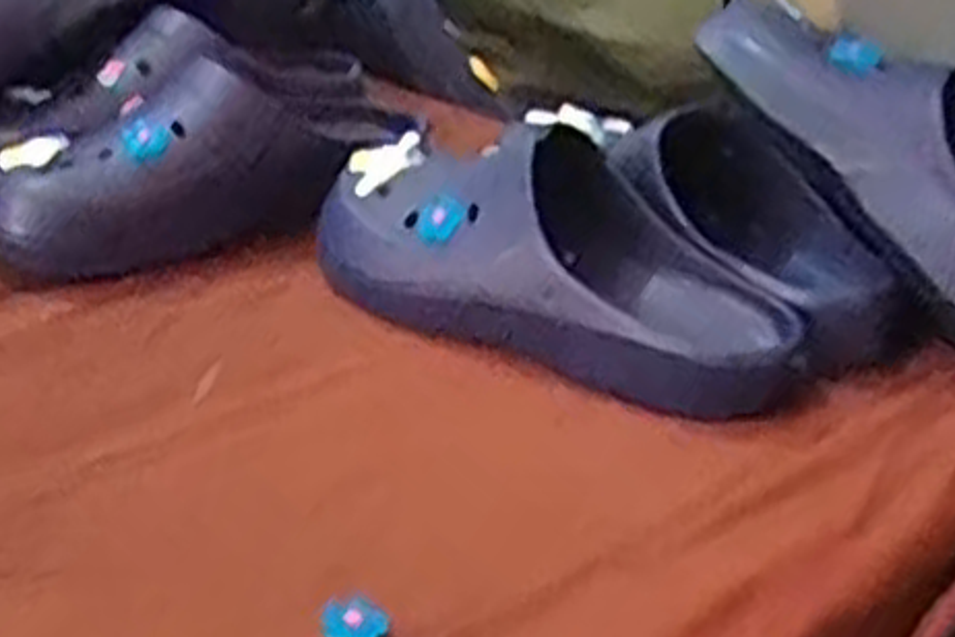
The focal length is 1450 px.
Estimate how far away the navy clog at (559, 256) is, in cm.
75.1
